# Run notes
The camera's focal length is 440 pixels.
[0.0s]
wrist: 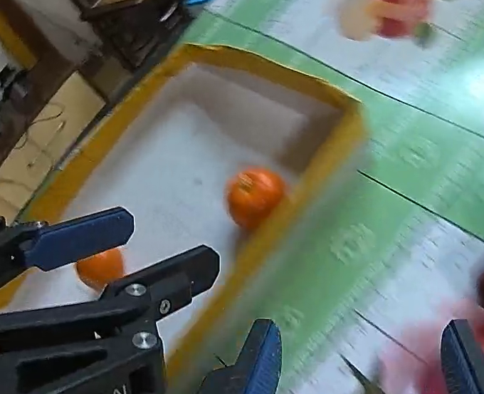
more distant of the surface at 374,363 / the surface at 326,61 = surface at 326,61
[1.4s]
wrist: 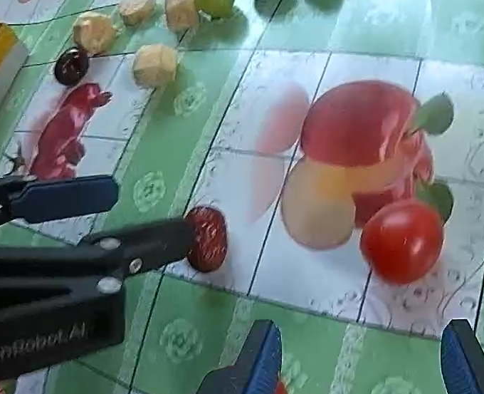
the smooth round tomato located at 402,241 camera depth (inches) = 5.8
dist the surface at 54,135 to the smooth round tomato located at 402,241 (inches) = 10.0
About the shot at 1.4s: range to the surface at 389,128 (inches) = 7.6
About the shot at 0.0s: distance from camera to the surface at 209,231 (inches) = 11.0
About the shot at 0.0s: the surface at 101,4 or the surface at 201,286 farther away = surface at 101,4
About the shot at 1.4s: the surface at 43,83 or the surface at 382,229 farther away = surface at 43,83
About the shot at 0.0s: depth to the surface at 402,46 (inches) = 11.1
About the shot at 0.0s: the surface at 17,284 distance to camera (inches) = 13.1
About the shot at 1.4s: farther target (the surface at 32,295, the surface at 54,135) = surface at 54,135
